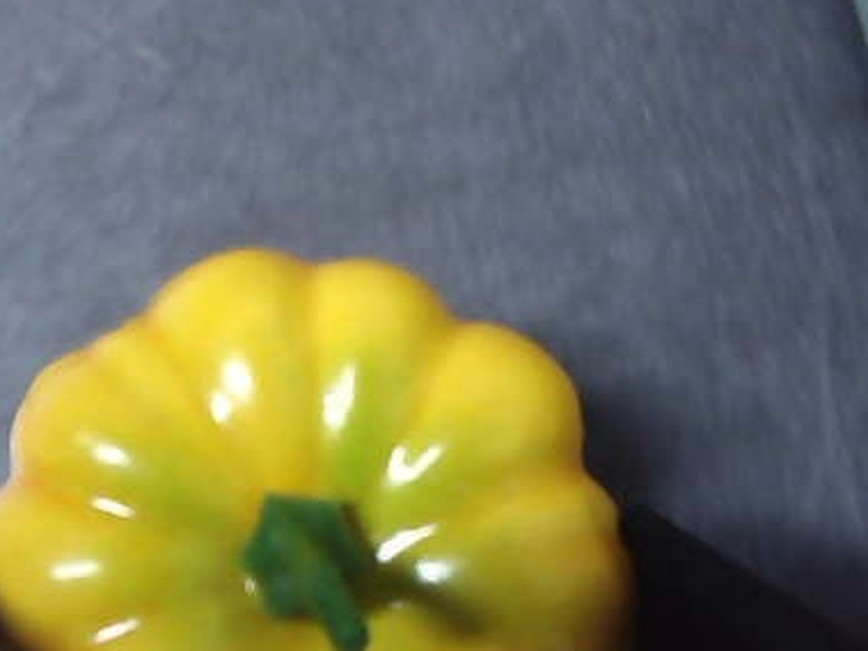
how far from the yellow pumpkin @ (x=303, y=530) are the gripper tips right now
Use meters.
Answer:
roughly 0.030 m
